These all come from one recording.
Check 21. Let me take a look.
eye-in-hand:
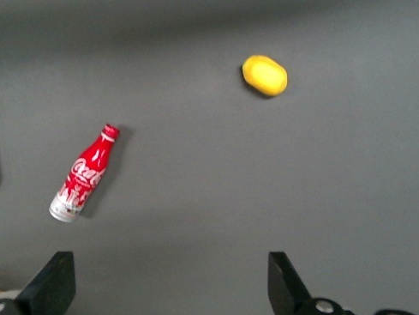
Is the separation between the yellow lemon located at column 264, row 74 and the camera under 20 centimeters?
No.
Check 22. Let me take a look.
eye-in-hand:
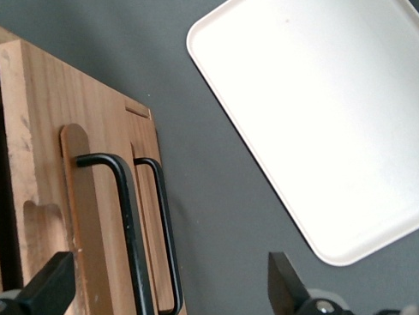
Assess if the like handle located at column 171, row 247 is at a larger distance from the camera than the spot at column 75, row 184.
Yes.
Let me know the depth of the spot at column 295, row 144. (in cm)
Roughly 44.6 centimeters from the viewpoint.
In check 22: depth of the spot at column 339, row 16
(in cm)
Looks like 44.1 centimeters.
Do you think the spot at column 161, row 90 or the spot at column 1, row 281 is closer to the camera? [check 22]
That's the spot at column 1, row 281.
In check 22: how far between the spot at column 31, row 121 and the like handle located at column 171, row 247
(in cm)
They're about 21.6 centimeters apart.
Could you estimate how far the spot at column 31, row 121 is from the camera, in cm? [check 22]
Looks like 17.3 centimeters.
